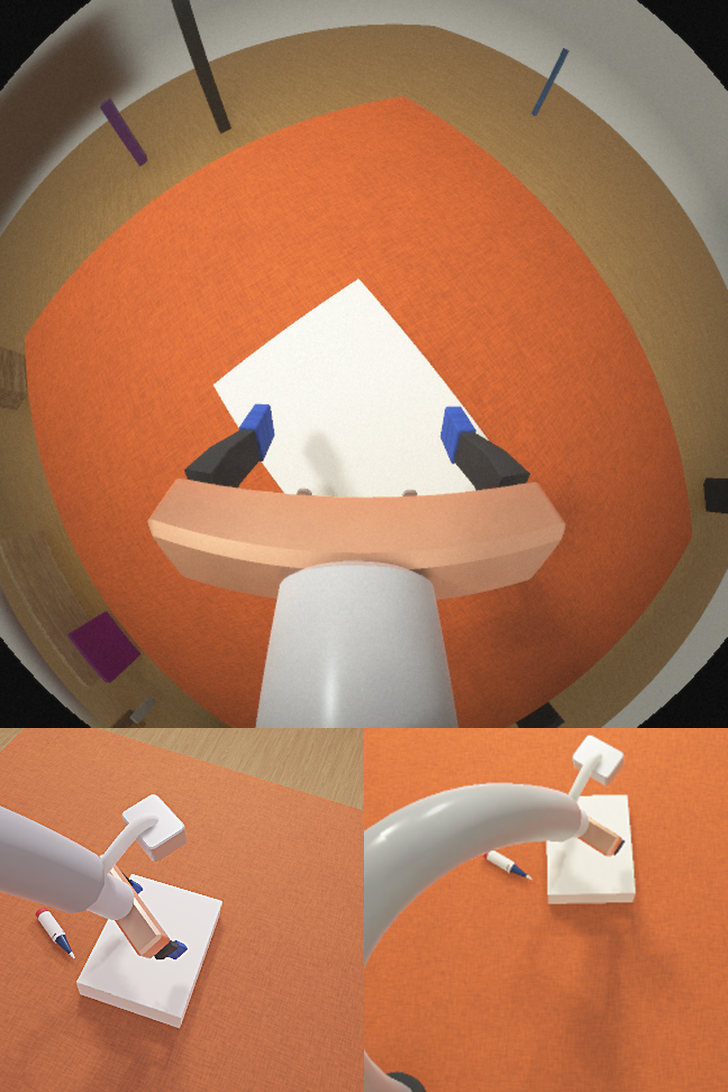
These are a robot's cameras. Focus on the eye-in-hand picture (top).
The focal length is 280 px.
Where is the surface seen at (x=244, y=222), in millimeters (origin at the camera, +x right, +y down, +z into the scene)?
(-129, -151, 258)

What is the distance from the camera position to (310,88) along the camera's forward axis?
1.326 m

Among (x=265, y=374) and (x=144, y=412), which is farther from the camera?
(x=144, y=412)

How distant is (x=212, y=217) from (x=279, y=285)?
135 mm

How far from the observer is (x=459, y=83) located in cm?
143.8

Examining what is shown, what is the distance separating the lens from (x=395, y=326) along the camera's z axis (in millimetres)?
199

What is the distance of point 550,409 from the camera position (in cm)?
22.5

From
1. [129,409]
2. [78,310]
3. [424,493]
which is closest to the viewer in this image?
[424,493]

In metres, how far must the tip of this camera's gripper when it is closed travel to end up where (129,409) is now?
0.242

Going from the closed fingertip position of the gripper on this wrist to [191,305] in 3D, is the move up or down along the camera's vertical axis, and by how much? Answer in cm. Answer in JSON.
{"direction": "up", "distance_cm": 8.8}

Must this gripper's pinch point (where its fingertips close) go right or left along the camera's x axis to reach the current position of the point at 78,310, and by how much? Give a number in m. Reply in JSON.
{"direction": "left", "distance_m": 0.377}

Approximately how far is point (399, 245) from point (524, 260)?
0.140 m

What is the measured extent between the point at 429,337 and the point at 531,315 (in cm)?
11.3

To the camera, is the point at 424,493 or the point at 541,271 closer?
the point at 424,493

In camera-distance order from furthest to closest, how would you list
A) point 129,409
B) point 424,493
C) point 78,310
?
point 78,310
point 129,409
point 424,493

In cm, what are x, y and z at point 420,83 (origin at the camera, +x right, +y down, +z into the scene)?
(43.8, -216.8, 138.9)

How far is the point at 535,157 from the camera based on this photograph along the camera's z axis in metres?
1.223

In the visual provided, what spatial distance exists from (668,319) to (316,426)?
2.181 metres

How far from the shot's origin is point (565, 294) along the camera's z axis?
25.2 cm

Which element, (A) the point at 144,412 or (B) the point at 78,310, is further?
(B) the point at 78,310

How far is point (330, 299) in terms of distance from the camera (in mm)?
202

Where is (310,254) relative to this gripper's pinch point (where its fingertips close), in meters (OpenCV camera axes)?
(-0.048, -0.135, 0.102)

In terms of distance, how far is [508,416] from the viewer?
0.733 ft

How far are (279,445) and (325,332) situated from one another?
85 millimetres

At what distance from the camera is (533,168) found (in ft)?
3.914

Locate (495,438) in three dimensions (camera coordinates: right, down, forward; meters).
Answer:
(0.112, 0.064, 0.219)

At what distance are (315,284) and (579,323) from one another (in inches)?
11.07
